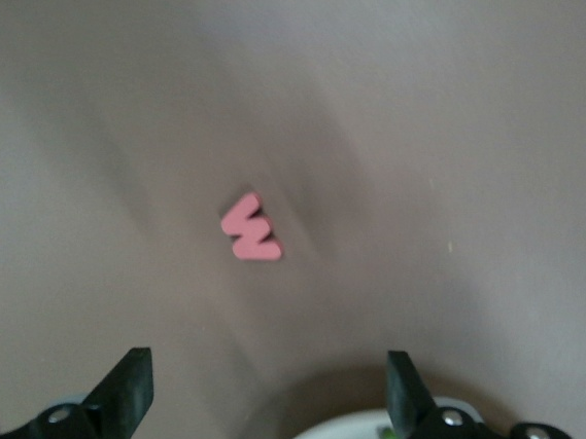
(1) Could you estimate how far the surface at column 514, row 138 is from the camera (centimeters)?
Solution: 18.1 cm, roughly.
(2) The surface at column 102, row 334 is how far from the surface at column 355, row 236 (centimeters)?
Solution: Roughly 17.1 cm.
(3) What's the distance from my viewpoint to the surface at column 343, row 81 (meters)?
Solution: Close to 0.188 m.
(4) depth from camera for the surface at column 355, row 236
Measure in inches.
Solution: 8.1 in, roughly.
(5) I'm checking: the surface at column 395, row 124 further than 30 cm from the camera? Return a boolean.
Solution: false
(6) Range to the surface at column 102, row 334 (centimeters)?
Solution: It's about 25.1 cm away.
